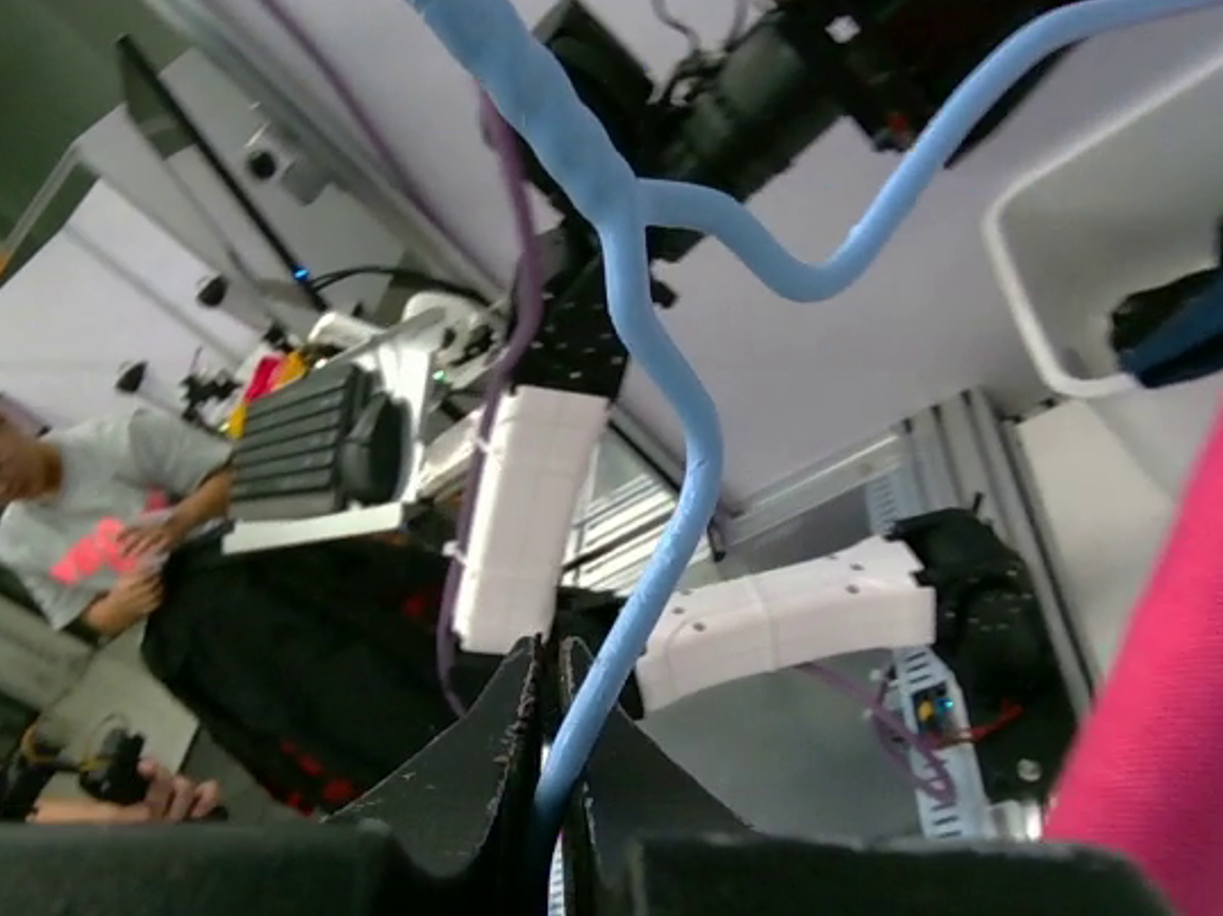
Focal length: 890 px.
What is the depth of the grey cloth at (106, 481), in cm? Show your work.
Real span ~ 44.1 cm
Endpoints: (19, 576), (167, 416)
Span in pixels = sqrt((167 - 19)**2 + (576 - 416)**2) = 218 px
Depth = focal length * real span / span in pixels = 890 * 44.1 / 218 = 180.0 cm
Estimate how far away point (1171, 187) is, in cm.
68.4
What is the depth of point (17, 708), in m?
4.71
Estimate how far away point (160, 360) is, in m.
3.46
